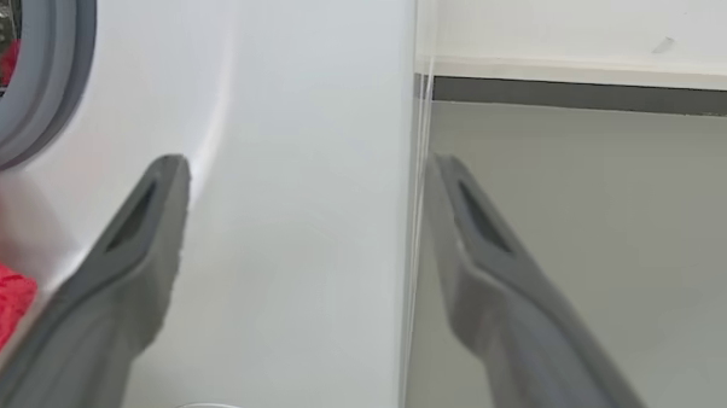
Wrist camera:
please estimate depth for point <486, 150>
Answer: 84.8 cm
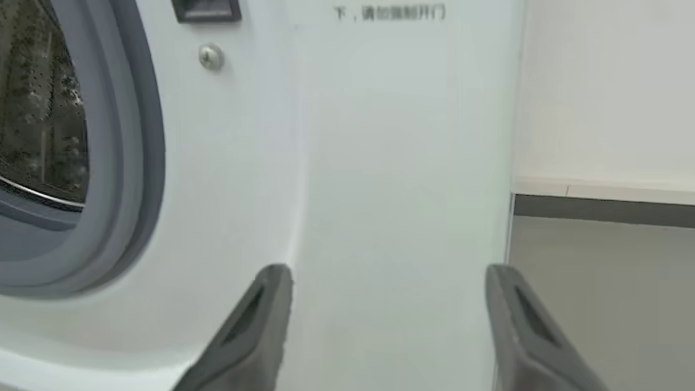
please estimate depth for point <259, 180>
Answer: 20.0 cm
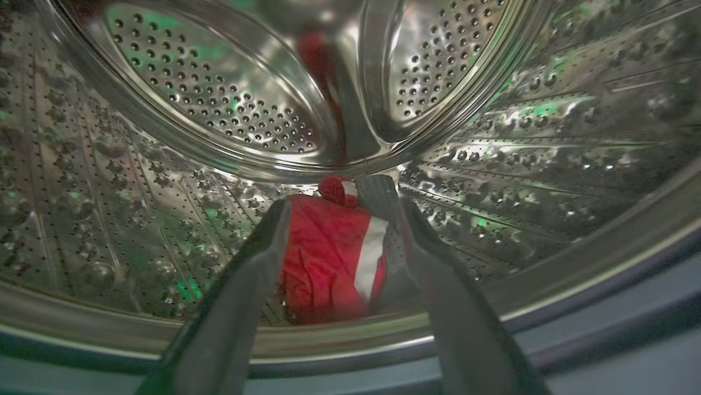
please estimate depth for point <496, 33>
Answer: 32.3 cm
